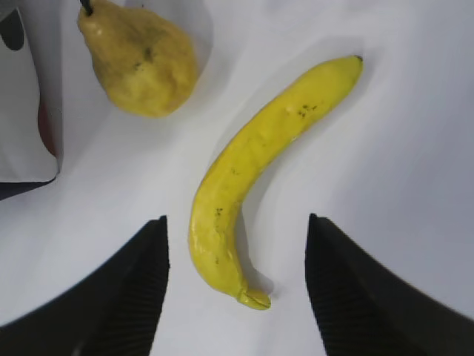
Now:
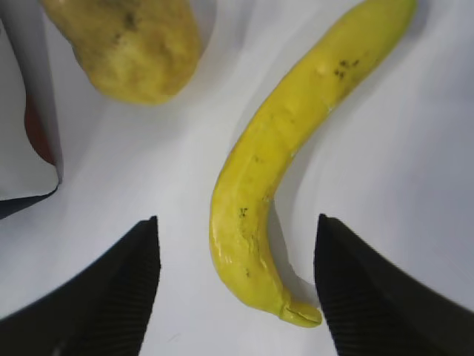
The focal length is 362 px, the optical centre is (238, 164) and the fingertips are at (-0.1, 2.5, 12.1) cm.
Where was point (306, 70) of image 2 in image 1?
[278, 108]
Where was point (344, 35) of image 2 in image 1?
[307, 87]
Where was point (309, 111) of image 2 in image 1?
[277, 139]
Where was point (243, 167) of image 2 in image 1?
[222, 176]
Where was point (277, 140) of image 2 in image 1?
[250, 158]
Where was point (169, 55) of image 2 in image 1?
[175, 82]
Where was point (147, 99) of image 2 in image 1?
[151, 113]
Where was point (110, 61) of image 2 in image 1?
[128, 82]
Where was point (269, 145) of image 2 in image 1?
[244, 161]
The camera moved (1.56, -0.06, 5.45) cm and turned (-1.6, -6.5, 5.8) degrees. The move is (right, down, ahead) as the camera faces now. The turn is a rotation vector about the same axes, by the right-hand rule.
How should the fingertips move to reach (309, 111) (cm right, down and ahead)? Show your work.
In image 1: (277, 139)
Lens distortion: small
Corrected for the turn = (277, 139) rotated by (1.6, 6.5, -5.8) degrees = (316, 122)
Shift in y = 122 - 111 = 11 px
Pixels from centre = 122 - 164 = -42 px
Depth = (focal length · move down - pixels from centre · move ahead) / shift = (362 · (-0.06) - (-42) · 5.45) / 11 = (-21.72 - (-228.9)) / 11 = 207.18 / 11 = 18.8 cm
Right of the camera = (x - centre x) · depth / focal length = (309 - 238) · 18.8 / 362 = 3.7 cm
Down from the camera = (y - centre y) · depth / focal length = (111 - 164) · 18.8 / 362 = -2.8 cm
Offset = (right, down, depth) - fingertips = (3.7, -2.8, 18.8) - (-0.1, 2.5, 12.1) = (3.8, -5.3, 6.7) cm
Between the fingers? no
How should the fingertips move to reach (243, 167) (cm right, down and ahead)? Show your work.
In image 1: (222, 176)
Lens distortion: small
Corrected for the turn = (222, 176) rotated by (1.6, 6.5, -5.8) degrees = (264, 165)
Shift in x = 264 - 243 = 21 px
Pixels from centre = 264 - 238 = 26 px
Depth = (focal length · move right - pixels from centre · move ahead) / shift = (362 · 1.56 - 26 · 5.45) / 21 = (564.72 - 141.7) / 21 = 423.02 / 21 = 20.1 cm
Right of the camera = (x - centre x) · depth / focal length = (243 - 238) · 20.1 / 362 = 0.3 cm
Down from the camera = (y - centre y) · depth / focal length = (167 - 164) · 20.1 / 362 = 0.2 cm
Offset = (right, down, depth) - fingertips = (0.3, 0.2, 20.1) - (-0.1, 2.5, 12.1) = (0.4, -2.3, 8.0) cm
Between the fingers? no
